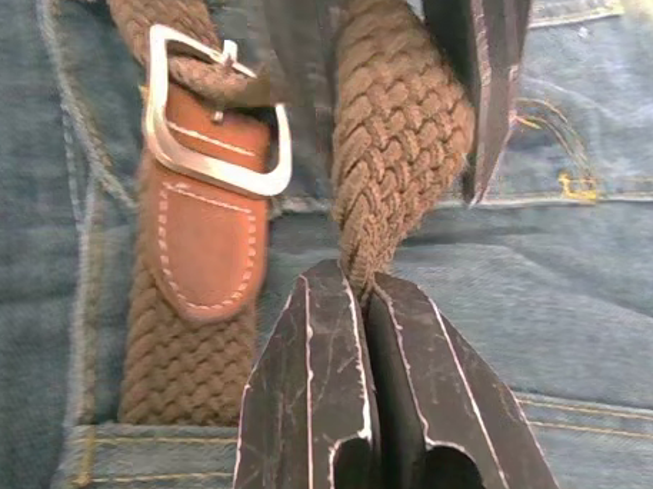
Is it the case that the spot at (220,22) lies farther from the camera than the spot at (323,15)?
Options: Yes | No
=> Yes
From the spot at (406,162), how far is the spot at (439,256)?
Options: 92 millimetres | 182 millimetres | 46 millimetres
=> 92 millimetres
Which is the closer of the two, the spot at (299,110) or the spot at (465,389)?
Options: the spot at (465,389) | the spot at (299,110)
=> the spot at (465,389)
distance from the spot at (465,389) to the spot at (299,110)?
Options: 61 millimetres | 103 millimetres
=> 61 millimetres
